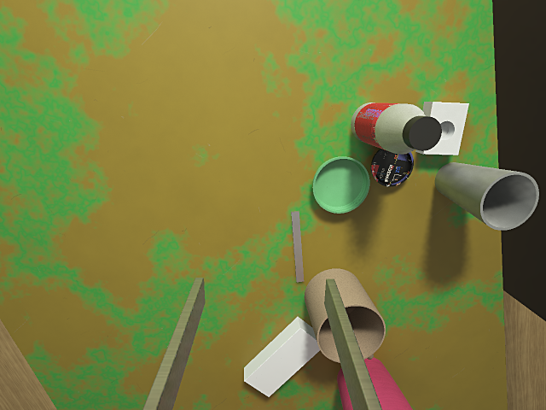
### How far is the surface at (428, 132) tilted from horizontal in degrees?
around 0 degrees

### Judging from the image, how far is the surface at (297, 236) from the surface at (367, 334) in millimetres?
around 162 mm

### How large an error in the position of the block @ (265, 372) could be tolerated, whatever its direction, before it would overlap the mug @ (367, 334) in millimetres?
around 18 mm

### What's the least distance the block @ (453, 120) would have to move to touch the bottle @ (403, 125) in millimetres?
around 42 mm

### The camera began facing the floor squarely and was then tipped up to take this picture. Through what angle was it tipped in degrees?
around 18 degrees

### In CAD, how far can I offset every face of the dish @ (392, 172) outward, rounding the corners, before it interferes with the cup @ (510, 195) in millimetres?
around 41 mm

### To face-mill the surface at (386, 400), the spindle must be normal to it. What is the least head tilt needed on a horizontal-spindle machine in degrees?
around 2 degrees

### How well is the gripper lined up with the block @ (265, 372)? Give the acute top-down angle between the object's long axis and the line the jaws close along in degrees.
around 48 degrees

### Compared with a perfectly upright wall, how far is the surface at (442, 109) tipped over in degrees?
around 90 degrees

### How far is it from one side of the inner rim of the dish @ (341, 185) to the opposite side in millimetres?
around 70 mm

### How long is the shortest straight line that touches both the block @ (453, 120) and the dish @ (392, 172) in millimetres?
around 10 mm

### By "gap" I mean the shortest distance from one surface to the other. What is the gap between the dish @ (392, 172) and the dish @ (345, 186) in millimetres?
around 7 mm

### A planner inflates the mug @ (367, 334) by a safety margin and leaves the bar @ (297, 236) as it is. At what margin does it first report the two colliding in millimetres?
around 9 mm

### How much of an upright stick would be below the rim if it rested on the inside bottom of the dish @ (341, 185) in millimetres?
around 13 mm

